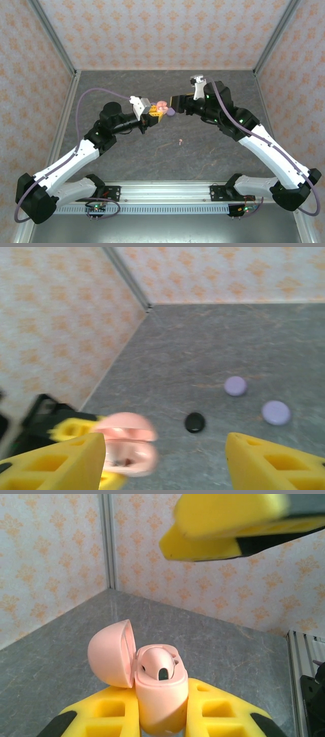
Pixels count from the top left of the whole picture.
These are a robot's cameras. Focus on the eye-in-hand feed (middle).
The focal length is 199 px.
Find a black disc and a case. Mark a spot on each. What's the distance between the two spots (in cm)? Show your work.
Black disc: at (194, 422), depth ≈ 45.7 cm
Case: at (127, 445), depth ≈ 14.8 cm
Difference across the image ≈ 12.0 cm
Depth difference = 45.7 - 14.8 = 30.9 cm
Total distance = √(difference across the image² + depth difference²) = √(12.0² + 30.9²) = 33.1 cm
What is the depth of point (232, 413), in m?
0.448
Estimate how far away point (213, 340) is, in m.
0.597
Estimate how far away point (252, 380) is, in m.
0.469
